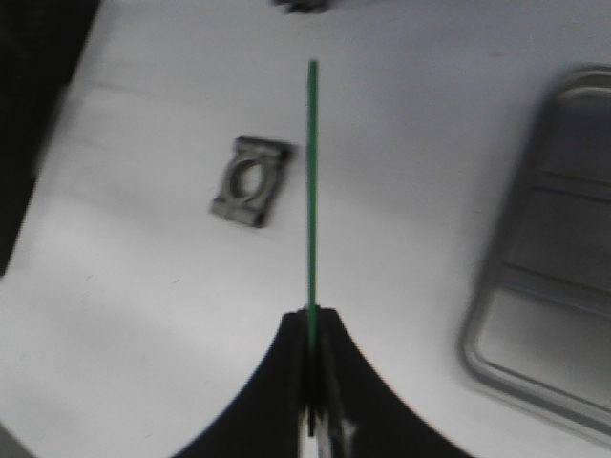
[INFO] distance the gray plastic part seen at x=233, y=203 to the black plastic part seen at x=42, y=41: 25.9 cm
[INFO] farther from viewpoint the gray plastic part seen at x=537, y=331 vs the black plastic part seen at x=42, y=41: The black plastic part
